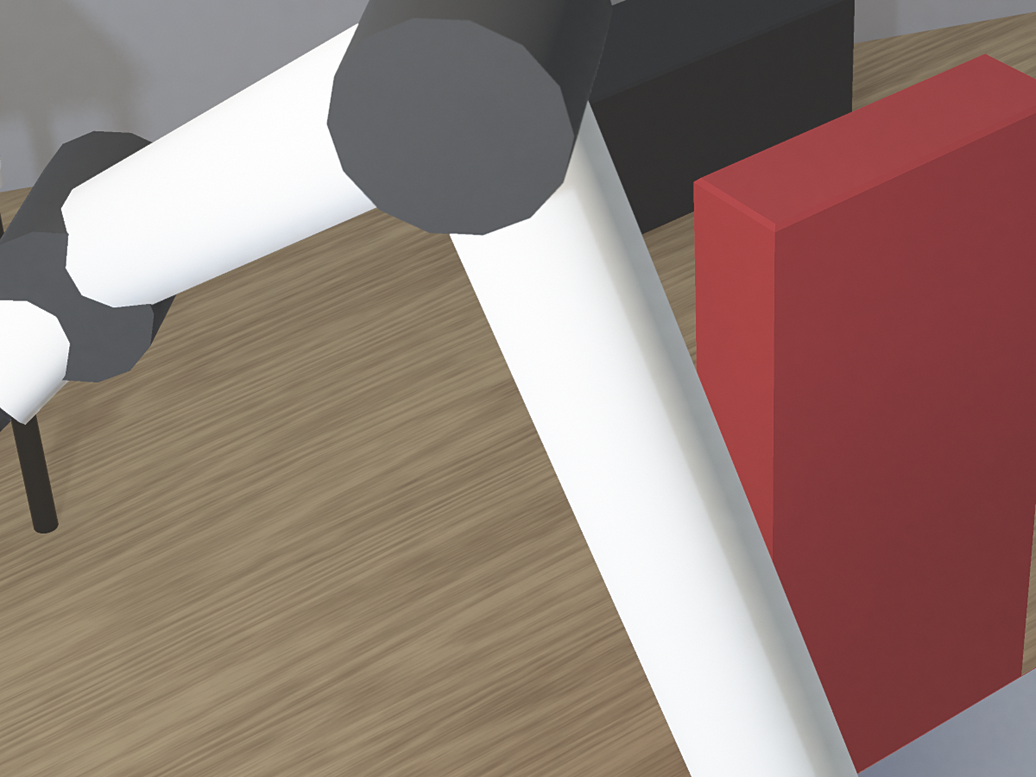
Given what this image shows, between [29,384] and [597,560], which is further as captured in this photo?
[29,384]

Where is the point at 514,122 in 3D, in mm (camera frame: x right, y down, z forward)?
(-1, -76, 724)

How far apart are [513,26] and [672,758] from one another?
1.835m

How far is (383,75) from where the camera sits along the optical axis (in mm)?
723

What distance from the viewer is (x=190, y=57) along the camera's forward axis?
3401 mm

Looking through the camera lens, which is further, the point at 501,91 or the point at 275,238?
the point at 275,238

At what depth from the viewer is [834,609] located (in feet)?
7.031

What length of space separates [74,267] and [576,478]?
10.65 inches

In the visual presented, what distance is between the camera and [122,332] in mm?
1010

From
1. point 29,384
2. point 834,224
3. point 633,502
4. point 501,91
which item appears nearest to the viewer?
point 501,91

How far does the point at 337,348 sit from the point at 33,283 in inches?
82.26

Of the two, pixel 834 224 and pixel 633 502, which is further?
pixel 834 224

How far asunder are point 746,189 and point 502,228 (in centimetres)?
119.1

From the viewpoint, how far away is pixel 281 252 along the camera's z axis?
327.8cm

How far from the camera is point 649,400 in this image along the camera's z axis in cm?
79.7

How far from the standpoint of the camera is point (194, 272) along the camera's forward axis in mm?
934

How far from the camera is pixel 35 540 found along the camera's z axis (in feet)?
9.241

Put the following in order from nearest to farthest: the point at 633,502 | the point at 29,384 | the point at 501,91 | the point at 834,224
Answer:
1. the point at 501,91
2. the point at 633,502
3. the point at 29,384
4. the point at 834,224

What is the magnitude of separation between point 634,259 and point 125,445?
2.229m

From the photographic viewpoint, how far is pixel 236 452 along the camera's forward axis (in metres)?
2.930

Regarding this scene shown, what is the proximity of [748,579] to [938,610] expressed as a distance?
143.5 centimetres

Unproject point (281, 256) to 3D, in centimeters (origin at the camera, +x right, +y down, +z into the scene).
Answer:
(-30.7, -17.0, 327.0)

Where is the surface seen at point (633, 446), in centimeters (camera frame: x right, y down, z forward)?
(3.7, 1.9, 80.2)
